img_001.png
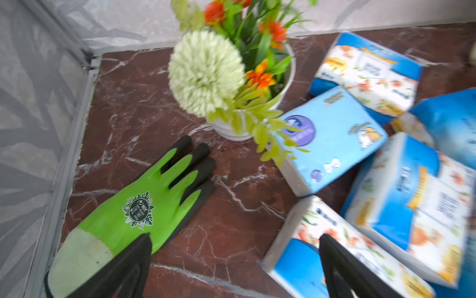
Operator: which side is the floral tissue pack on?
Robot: Right.
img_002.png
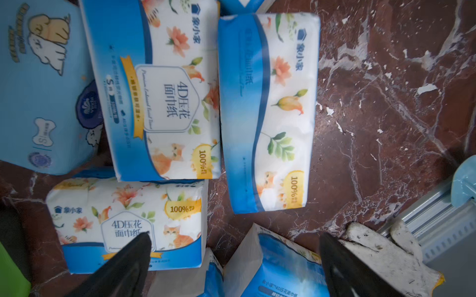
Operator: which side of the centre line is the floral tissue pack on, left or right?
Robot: Left.
